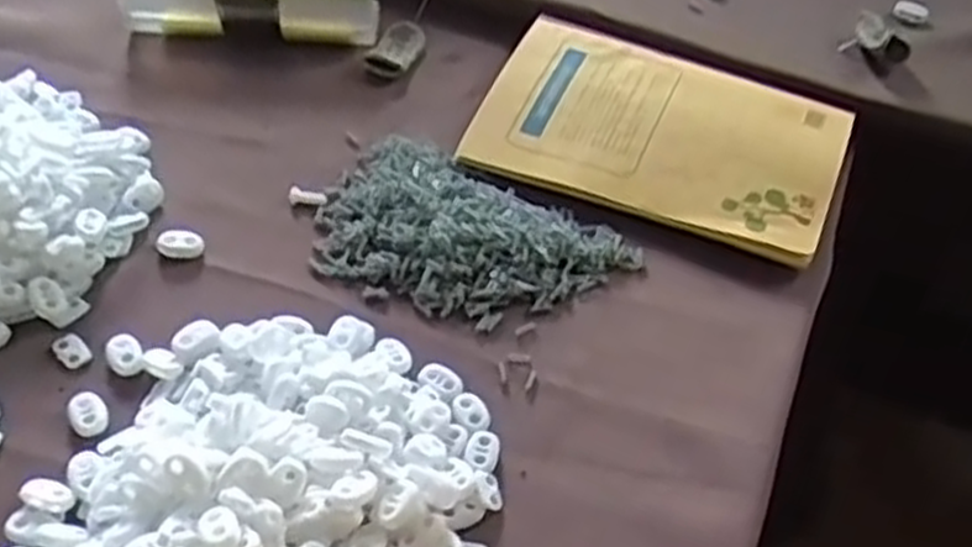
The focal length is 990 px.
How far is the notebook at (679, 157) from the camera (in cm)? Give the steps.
Edges: (489, 87), (835, 195)
Real span ≈ 21.0 cm
Span in pixels = √((835 - 489)² + (195 - 87)²) = 362 px
Depth = focal length × real span / span in pixels = 990 × 21.0 / 362 = 57.4 cm
